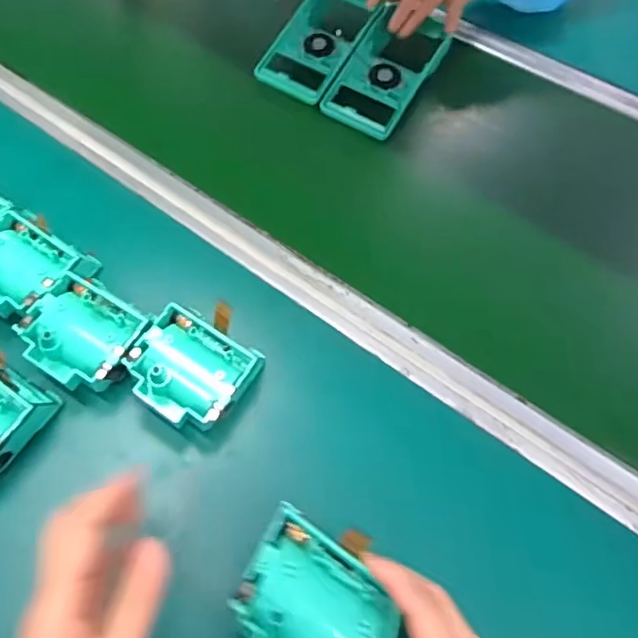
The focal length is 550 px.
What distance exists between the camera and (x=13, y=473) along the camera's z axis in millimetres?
371

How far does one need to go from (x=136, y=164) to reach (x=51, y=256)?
0.144 meters

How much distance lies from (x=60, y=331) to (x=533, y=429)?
0.346 metres

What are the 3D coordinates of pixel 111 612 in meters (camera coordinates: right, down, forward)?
(-0.094, 0.124, 0.265)

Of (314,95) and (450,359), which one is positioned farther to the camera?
(314,95)

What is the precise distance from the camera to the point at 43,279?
1.252ft

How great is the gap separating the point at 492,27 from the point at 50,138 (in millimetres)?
589

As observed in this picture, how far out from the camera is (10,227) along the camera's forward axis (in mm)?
403

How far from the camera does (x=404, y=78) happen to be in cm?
57.8

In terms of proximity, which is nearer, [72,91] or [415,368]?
[415,368]

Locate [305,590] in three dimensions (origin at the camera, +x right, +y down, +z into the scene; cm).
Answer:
(-1.0, 13.0, 30.9)

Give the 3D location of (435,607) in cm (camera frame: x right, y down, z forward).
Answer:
(5.2, 13.1, 30.5)

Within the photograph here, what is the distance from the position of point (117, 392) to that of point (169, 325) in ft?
0.195

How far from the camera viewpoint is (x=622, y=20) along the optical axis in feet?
2.341

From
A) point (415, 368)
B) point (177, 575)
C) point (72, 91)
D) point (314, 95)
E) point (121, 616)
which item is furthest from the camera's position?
point (72, 91)

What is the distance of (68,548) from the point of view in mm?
272

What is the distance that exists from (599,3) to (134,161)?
0.664 meters

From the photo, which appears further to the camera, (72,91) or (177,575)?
(72,91)

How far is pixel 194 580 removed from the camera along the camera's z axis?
0.389 meters

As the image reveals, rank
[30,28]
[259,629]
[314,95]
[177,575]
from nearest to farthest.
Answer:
[259,629] → [177,575] → [314,95] → [30,28]

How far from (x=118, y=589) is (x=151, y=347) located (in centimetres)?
14.9

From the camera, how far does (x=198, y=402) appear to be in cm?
37.1

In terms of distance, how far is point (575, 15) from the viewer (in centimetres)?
72.0
